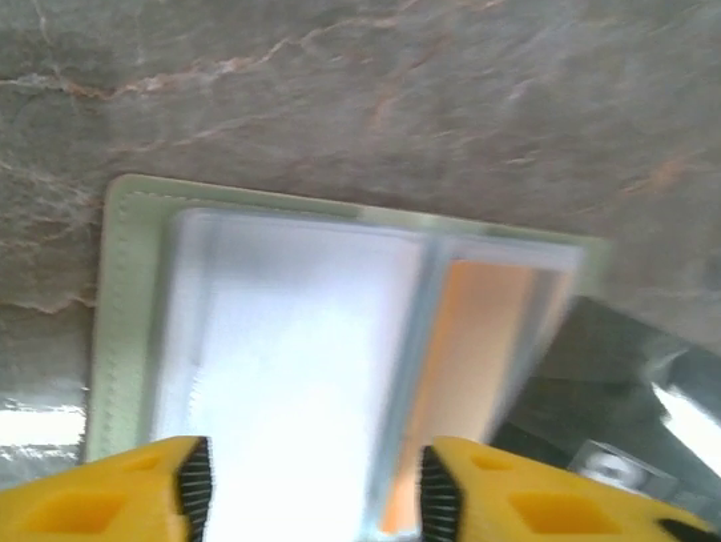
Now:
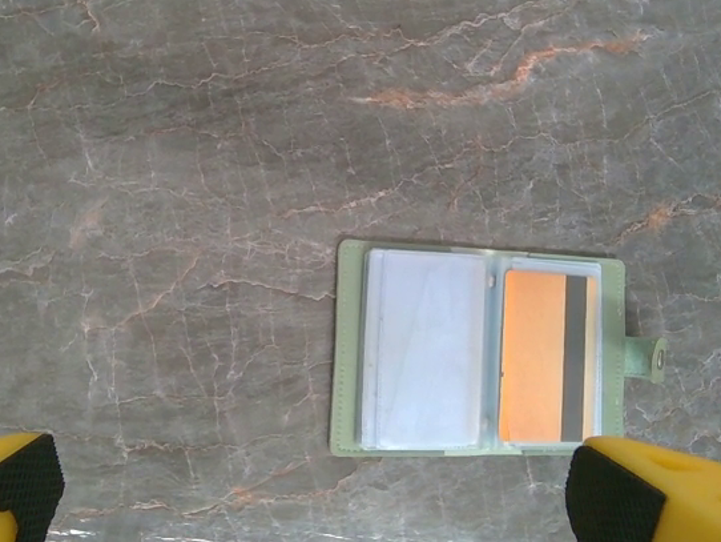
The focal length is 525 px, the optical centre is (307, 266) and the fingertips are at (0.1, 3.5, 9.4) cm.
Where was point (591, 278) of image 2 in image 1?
[562, 275]
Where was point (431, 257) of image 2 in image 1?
[320, 232]
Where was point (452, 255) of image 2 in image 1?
[362, 229]
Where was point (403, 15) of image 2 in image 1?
out of view
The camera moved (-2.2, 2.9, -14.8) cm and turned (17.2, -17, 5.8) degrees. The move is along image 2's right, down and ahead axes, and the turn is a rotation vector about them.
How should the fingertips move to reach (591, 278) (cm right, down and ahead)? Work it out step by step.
In image 1: (562, 275)
Lens distortion: small
Without the rotation = (562, 275) rotated by (-17.2, 17, -5.8) degrees = (826, 417)
Shift in x = 826 - 591 = 235 px
Pixels from centre = 826 - 307 = 519 px
Depth = (focal length * move right - pixels from centre * move ahead) / shift = (525 * (-2.2) - 519 * (-14.8)) / 235 = (-1155 - (-7681.2)) / 235 = 6526.2 / 235 = 27.8 cm
Right of the camera = (x - centre x) * depth / focal length = (591 - 307) * 27.8 / 525 = 15.0 cm
Down from the camera = (y - centre y) * depth / focal length = (278 - 266) * 27.8 / 525 = 0.6 cm
From the fingertips = (right, down, depth) - fingertips = (15.0, 0.6, 27.8) - (0.1, 3.5, 9.4) = (14.9, -2.9, 18.4) cm
Between the fingers? no
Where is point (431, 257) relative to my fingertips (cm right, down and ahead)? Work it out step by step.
In image 1: (320, 232)
Lens distortion: small
Without the rotation = (320, 232) rotated by (-17.2, 17, -5.8) degrees = (490, 386)
Shift in y = 386 - 257 = 129 px
Pixels from centre = 386 - 266 = 120 px
Depth = (focal length * move down - pixels from centre * move ahead) / shift = (525 * 2.9 - 120 * (-14.8)) / 129 = (1522.5 - (-1776)) / 129 = 3298.5 / 129 = 25.6 cm
Right of the camera = (x - centre x) * depth / focal length = (431 - 307) * 25.6 / 525 = 6.0 cm
Down from the camera = (y - centre y) * depth / focal length = (257 - 266) * 25.6 / 525 = -0.4 cm
From the fingertips = (right, down, depth) - fingertips = (6.0, -0.4, 25.6) - (0.1, 3.5, 9.4) = (5.9, -3.9, 16.2) cm
Between the fingers? no
